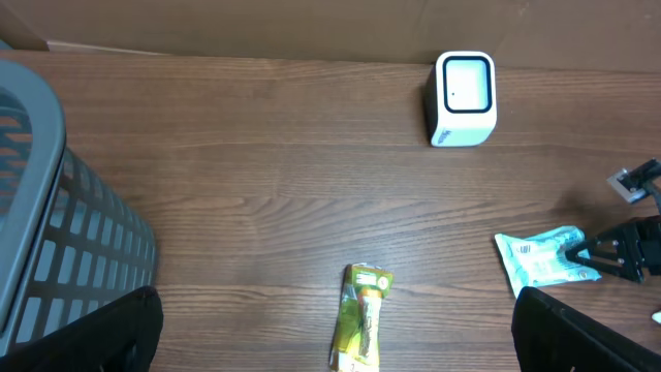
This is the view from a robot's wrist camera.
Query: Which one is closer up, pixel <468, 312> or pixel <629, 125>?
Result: Looks like pixel <468, 312>.
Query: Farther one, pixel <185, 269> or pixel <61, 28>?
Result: Pixel <61, 28>, it's more distant.
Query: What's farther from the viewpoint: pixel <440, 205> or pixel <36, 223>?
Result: Pixel <440, 205> lies farther out.
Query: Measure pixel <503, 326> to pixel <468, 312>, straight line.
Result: About 409 mm.
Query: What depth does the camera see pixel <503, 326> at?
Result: Looks like 87 mm.
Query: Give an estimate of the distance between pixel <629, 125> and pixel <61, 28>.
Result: Approximately 974 mm.
